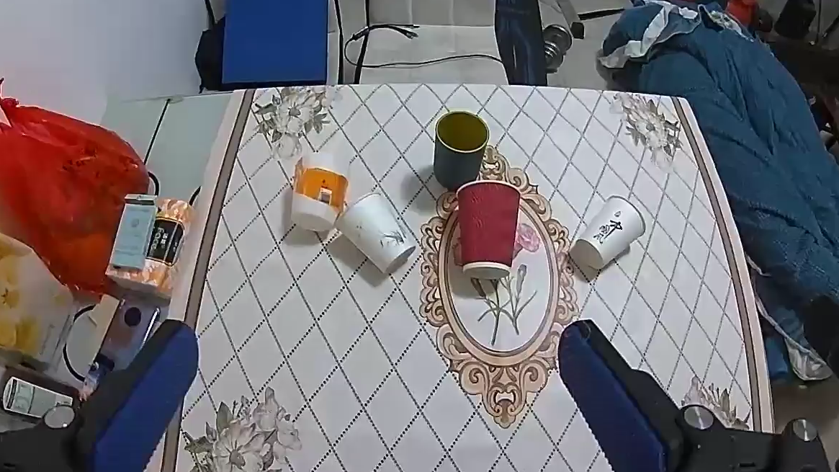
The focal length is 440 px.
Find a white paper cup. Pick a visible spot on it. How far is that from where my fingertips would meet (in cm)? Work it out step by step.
Where the fingertips would meet: at (374, 309), depth: about 13.1 cm
White paper cup: at (370, 222), depth: about 56.8 cm
Ahead = object depth - fingertip depth = 56.8 - 13.1 = 43.7 cm
Right of the fingertips: about -0.6 cm
Down from the fingertips: about 0.1 cm
Total distance = sqrt(ahead^2 + right^2 + down^2) = sqrt(43.7^2 + (-0.6)^2 + 0.1^2) = 43.7 cm
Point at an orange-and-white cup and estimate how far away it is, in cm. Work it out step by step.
Location: (322, 176)
Edges: (312, 230), (325, 152)
Apparent size = sqrt((325 - 312)^2 + (230 - 152)^2) = 79 px
Real size: about 11.0 cm
Depth = focal length * real size / apparent size = 440 * 11.0 / 79 = 61.3 cm
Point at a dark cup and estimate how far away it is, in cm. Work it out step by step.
Location: (462, 135)
Edges: (435, 149), (484, 152)
Apparent size = sqrt((484 - 435)^2 + (152 - 149)^2) = 49 px
Real size: about 6.6 cm
Depth = focal length * real size / apparent size = 440 * 6.6 / 49 = 59.3 cm
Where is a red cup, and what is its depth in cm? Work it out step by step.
Location: (490, 206)
Edges: (459, 230), (516, 230)
Apparent size = 516 - 459 = 57 px
Real size: about 7.4 cm
Depth = focal length * real size / apparent size = 440 * 7.4 / 57 = 57.1 cm
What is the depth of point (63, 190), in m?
0.524
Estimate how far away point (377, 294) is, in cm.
58.2
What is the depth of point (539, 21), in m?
1.782
